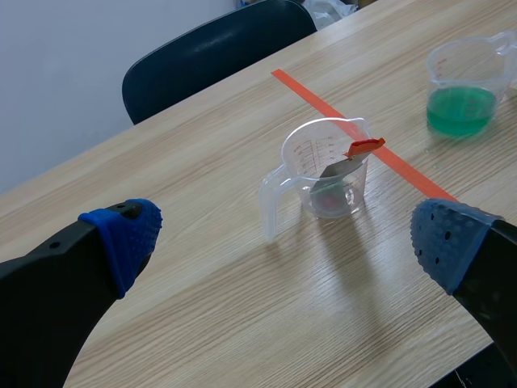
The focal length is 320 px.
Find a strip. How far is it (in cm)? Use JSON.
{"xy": [422, 183], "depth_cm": 37.0}
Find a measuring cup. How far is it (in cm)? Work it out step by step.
Location: (318, 143)
Endpoints: (298, 128), (328, 217)
Span in pixels = √((328 − 298)² + (217 − 128)²) = 94 px
True span ≈ 10.9 cm
Depth = focal length × true span ÷ span in pixels = 320 × 10.9 ÷ 94 = 37.1 cm
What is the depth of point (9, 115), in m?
0.66
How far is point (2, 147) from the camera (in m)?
0.64
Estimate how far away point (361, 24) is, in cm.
63.6
